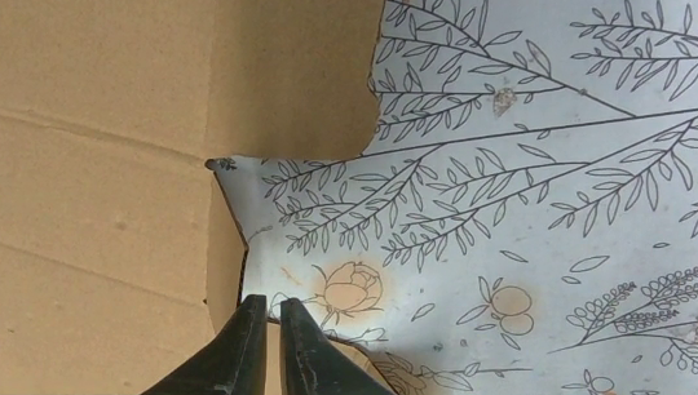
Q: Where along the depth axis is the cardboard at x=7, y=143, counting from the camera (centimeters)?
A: 16.7 cm
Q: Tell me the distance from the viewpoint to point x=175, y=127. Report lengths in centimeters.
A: 15.5 cm
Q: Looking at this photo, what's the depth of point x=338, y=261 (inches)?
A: 6.5 in
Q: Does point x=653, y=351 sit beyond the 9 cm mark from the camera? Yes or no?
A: Yes
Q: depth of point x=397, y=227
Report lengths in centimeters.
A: 15.7 cm
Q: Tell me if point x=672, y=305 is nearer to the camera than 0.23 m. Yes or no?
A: Yes
